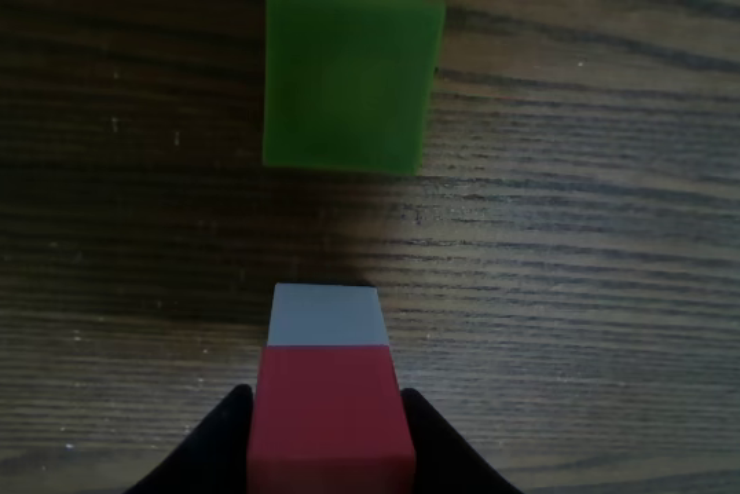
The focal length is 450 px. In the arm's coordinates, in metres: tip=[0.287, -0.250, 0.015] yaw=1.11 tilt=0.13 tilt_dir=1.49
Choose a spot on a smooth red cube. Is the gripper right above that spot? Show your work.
Smooth red cube: pixel (330, 399)
Spot straight below the gripper: (320, 342)
Offset right in the picture ~ 0.000 m
Offset up in the picture ~ 0.018 m (measured parallel to the ground, though from here the point appears below the landing spot)
Picture right, in the arm's axes = (cos(yaw), sin(yaw)) = (cos(1.11), sin(1.11)) = (0.445, 0.896)
Picture up, in the arm's axes = (-sin(yaw), cos(yaw)) = (-0.896, 0.445)
Move = offset right * picture right + offset up * picture up = 0.000 * (0.445, 0.896) + 0.018 * (-0.896, 0.445) = (-0.016, 0.008) m
New position = tip + move = (0.287, -0.250) + (-0.016, 0.008) = (0.271, -0.242) m
Distance to move = sqrt((-0.016)**2 + 0.008**2) = 0.018 m
Lined up (within 0.02 m)? 0.018 < 0.02, so yes
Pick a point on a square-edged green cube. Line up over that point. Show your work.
Square-edged green cube: pixel (348, 83)
Spot straight below the gripper: (320, 342)
Offset right in the picture ~ 0.004 m
Offset up in the picture ~ 0.067 m
Picture right, in the arm's axes = (cos(yaw), sin(yaw)) = (cos(1.11), sin(1.11)) = (0.445, 0.896)
Picture up, in the arm's axes = (-sin(yaw), cos(yaw)) = (-0.896, 0.445)
Move = offset right * picture right + offset up * picture up = 0.004 * (0.445, 0.896) + 0.067 * (-0.896, 0.445) = (-0.058, 0.033) m
New position = tip + move = (0.287, -0.250) + (-0.058, 0.033) = (0.229, -0.217) m
Distance to move = sqrt((-0.058)**2 + 0.033**2) = 0.067 m
Lined up already (within 0.02 m)? 0.067 >= 0.02, so no
